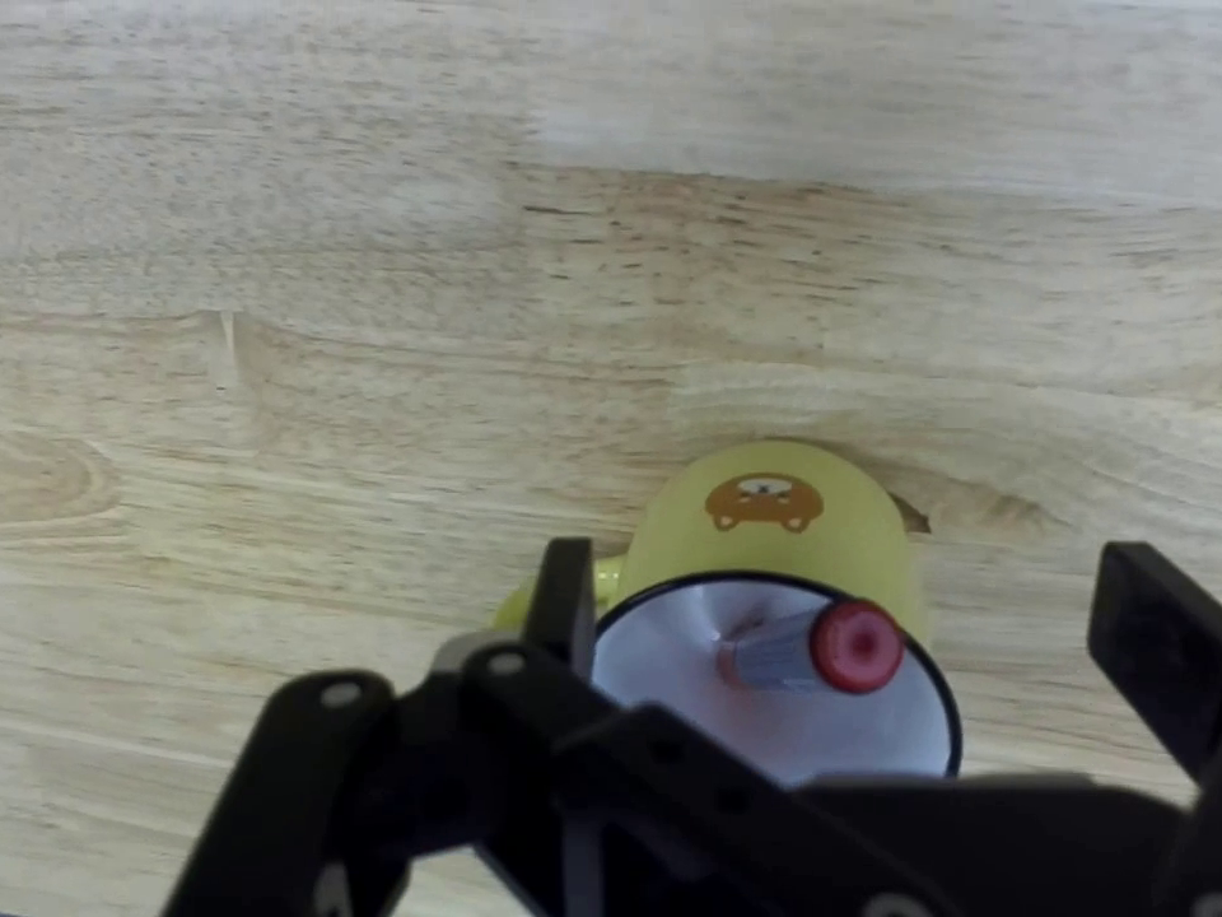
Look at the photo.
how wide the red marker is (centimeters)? 1.6 centimetres
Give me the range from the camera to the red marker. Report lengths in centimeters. 18.6 centimetres
